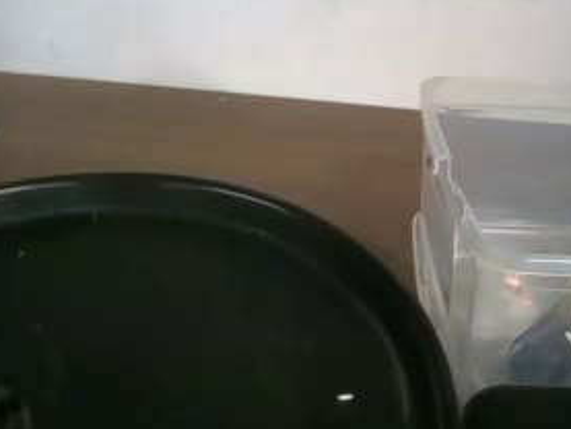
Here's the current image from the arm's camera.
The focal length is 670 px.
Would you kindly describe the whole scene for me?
A brown surface runs along a whitish wall in the background. A large dark round object with a raised, shiny rim fills much of the lower left, and clear plastic containers stand at the right. Something dark bluish is visible at the lower right, near a black shape at the bottom edge.

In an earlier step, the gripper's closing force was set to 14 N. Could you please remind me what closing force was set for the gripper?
The gripper's closing force was set to 14 N.

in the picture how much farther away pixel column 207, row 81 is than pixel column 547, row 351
364 millimeters

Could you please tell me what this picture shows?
It shows part of a dark, round, rimmed object beside clear plastic containers on a brown surface, with a pale wall behind.

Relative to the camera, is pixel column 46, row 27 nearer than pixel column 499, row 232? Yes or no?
no

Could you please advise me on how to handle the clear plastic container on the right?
Please grip it gently by its side wall, avoiding the uneven part of its edge.

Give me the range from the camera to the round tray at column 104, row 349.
344 millimeters

